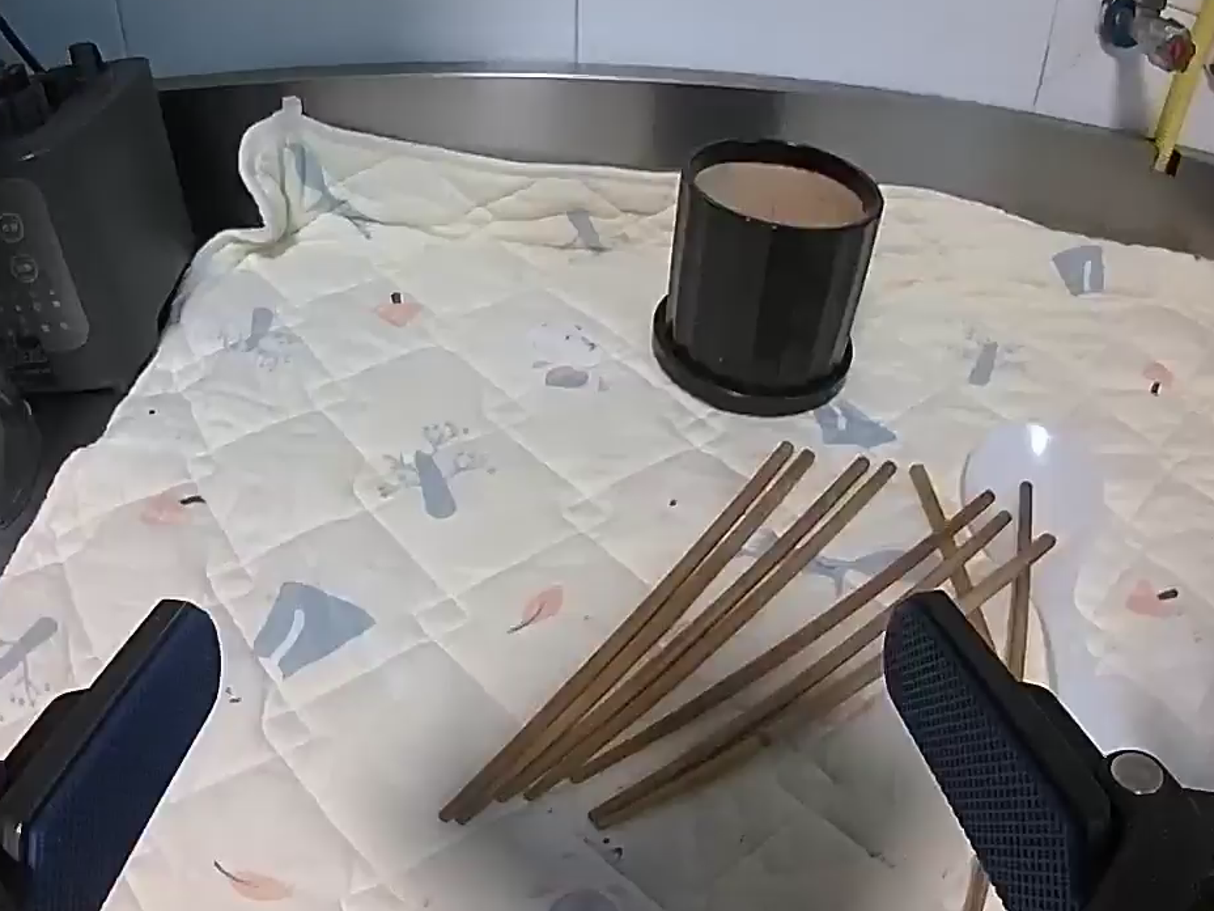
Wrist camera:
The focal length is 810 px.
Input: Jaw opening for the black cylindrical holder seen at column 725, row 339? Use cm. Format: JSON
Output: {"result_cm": 9.5}
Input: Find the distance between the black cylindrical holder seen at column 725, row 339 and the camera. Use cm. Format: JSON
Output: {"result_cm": 39.3}
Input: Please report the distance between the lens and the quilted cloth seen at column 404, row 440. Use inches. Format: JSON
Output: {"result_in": 15.4}
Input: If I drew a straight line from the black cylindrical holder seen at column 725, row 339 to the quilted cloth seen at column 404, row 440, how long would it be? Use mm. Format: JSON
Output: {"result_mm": 166}
